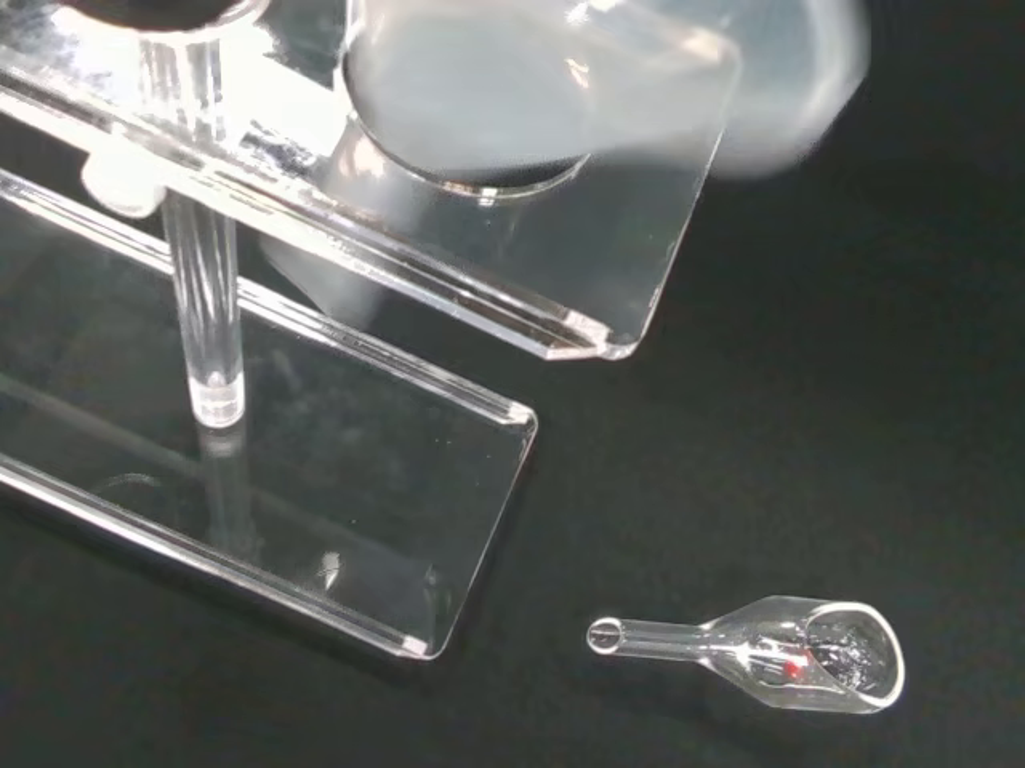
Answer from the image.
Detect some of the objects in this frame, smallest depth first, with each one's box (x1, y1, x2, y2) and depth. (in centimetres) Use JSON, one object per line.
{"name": "clear glass weighing funnel", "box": [0, 0, 761, 358], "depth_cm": 15.9}
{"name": "translucent plastic object", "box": [58, 0, 269, 429], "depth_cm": 16.3}
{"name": "translucent plastic object", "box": [586, 597, 905, 714], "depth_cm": 32.3}
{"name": "clear acrylic rack", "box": [0, 0, 738, 659], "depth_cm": 32.7}
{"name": "translucent plastic object", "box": [0, 170, 537, 661], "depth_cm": 32.8}

